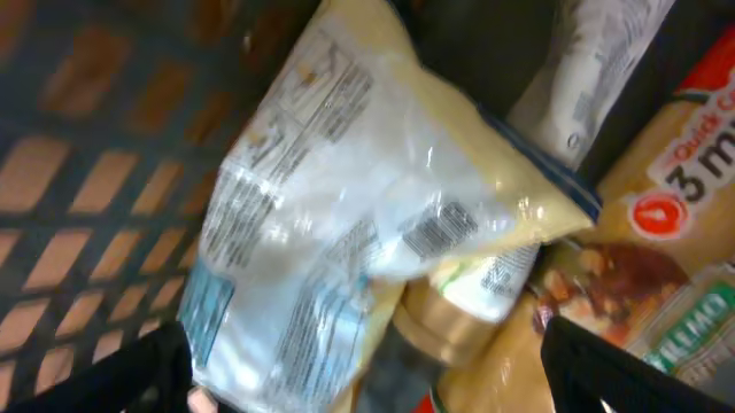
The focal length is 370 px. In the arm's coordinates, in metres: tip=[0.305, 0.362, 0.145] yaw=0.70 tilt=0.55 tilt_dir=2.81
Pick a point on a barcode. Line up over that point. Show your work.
Barcode: pixel (445, 230)
Going straight down, the gripper lands at: (418, 283)
Offset right in the picture ≈ 0.015 m
Offset up in the picture ≈ 0.025 m
Picture right, in the arm's axes = (cos(yaw), sin(yaw)) = (cos(0.70), sin(0.70)) = (0.765, 0.644)
Picture up, in the arm's axes = (-sin(yaw), cos(yaw)) = (-0.644, 0.765)
Move = offset right × picture right + offset up × picture up = 0.015 × (0.765, 0.644) + 0.025 × (-0.644, 0.765) = (-0.005, 0.029) m
Goal = tip + move = (0.305, 0.362) + (-0.005, 0.029) = (0.300, 0.391) m
Length of the move = √((-0.005)² + 0.029²) = 0.029 m
Lined up before moving (within 0.02 m)? 0.029 ≥ 0.02, so no
